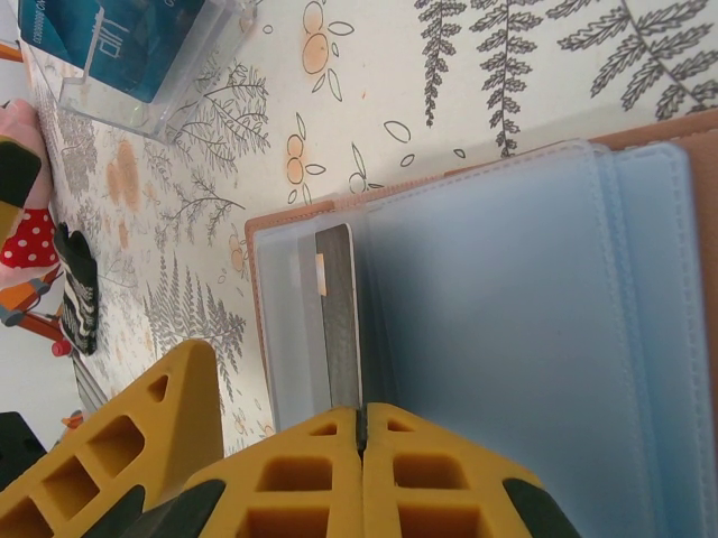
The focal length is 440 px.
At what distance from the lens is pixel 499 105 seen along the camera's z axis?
9.1cm

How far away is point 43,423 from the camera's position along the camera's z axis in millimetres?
664

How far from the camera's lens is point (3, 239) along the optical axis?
0.162m

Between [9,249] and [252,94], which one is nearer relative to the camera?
[252,94]

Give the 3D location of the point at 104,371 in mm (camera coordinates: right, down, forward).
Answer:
(-284, 115, 488)

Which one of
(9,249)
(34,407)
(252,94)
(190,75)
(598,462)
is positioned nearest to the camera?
(598,462)

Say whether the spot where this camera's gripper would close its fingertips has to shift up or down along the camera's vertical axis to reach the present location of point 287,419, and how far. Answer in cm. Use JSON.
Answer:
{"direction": "down", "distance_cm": 2.4}

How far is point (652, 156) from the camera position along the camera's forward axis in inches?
2.75

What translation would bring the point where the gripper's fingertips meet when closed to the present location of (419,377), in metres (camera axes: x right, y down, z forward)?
(0.015, -0.006, 0.021)

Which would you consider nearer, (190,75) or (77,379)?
(190,75)

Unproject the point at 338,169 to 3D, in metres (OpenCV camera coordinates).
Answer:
(-0.007, -0.029, 0.132)

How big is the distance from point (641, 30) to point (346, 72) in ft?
0.241

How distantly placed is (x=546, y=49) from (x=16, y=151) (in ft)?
0.534

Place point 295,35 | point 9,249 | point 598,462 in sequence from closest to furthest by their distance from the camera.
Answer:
point 598,462
point 295,35
point 9,249

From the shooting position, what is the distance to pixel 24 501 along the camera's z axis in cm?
9.5

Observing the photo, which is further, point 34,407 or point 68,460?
point 34,407

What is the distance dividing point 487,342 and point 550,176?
0.038 meters

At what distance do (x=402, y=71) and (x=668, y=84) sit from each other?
0.190 feet

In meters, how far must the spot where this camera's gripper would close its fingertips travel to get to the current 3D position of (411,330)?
0.031

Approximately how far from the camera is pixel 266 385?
0.637 feet

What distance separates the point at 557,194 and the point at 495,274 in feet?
0.067

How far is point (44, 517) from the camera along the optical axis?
0.325ft

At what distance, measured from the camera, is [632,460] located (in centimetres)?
7.8

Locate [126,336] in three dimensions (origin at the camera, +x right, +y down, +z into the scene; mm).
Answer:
(-202, 60, 380)

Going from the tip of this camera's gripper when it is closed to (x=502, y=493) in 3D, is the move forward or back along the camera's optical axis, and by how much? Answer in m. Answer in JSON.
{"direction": "back", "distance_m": 0.034}

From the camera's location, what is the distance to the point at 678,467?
74mm
